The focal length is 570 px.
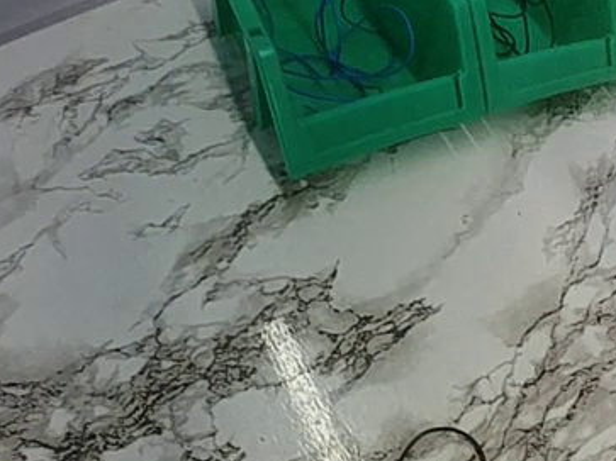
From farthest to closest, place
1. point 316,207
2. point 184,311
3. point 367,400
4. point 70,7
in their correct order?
point 70,7
point 316,207
point 184,311
point 367,400

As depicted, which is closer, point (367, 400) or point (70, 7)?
point (367, 400)

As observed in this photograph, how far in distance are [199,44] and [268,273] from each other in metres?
0.18

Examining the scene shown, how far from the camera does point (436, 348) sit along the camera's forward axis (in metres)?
0.28

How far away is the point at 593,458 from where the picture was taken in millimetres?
247

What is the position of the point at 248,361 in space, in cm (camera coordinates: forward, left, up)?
(27.5, 2.9, -6.4)

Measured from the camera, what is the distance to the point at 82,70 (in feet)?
1.22

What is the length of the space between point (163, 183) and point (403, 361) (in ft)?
0.55

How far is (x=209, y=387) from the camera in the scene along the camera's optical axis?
0.27m

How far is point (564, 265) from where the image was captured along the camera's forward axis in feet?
0.98

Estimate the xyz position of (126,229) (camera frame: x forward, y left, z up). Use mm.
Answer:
(310, 102, 0)

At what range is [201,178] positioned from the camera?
0.33 m

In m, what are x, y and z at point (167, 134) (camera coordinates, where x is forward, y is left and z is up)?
(0.342, 0.087, 0.059)

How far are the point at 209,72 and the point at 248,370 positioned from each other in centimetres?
20.1

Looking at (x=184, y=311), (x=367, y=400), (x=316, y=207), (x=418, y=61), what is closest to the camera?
(x=367, y=400)

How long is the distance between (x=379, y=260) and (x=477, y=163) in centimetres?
9.0

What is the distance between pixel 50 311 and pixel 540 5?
0.39 metres

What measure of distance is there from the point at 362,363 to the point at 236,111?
0.17 m

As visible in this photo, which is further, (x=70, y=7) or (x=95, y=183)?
(x=70, y=7)

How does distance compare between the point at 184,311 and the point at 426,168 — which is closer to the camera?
the point at 184,311

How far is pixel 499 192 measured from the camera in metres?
0.32

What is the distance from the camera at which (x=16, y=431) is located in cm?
25.4

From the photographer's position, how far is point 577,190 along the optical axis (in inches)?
12.72
